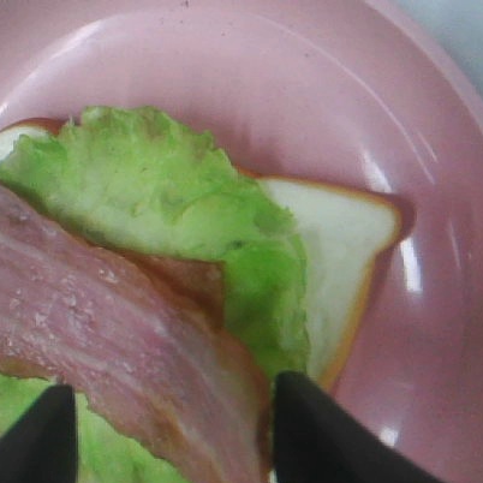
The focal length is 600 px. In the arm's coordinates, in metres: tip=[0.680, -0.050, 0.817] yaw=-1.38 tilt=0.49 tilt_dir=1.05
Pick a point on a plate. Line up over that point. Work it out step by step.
Plate: at (333, 90)
Going straight down, the gripper lands at: (191, 402)
Error right in the picture ≈ 0.026 m
Error up in the picture ≈ 0.076 m
Picture right, in the arm's axes = (cos(yaw), sin(yaw)) = (cos(-1.38), sin(-1.38)) = (0.190, -0.982)
Picture up, in the arm's axes = (-sin(yaw), cos(yaw)) = (0.982, 0.190)
Move = error right × picture right + error up × picture up = 0.026 × (0.190, -0.982) + 0.076 × (0.982, 0.190) = (0.080, -0.011) m
New position = tip + move = (0.680, -0.050) + (0.080, -0.011) = (0.760, -0.061) m
Length of the move = √(0.080² + (-0.011)²) = 0.081 m
Lined up before moving (within 0.02 m)? 0.081 ≥ 0.02, so no
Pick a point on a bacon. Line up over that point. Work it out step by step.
Bacon: at (1, 291)
Going straight down, the gripper lands at: (191, 402)
Error right in the picture ≈ -0.063 m
Error up in the picture ≈ 0.021 m
Picture right, in the arm's axes = (cos(yaw), sin(yaw)) = (cos(-1.38), sin(-1.38)) = (0.190, -0.982)
Picture up, in the arm's axes = (-sin(yaw), cos(yaw)) = (0.982, 0.190)
Move = error right × picture right + error up × picture up = -0.063 × (0.190, -0.982) + 0.021 × (0.982, 0.190) = (0.009, 0.066) m
New position = tip + move = (0.680, -0.050) + (0.009, 0.066) = (0.689, 0.016) m
Length of the move = √(0.009² + 0.066²) = 0.067 m
Lined up before moving (within 0.02 m)? 0.067 ≥ 0.02, so no
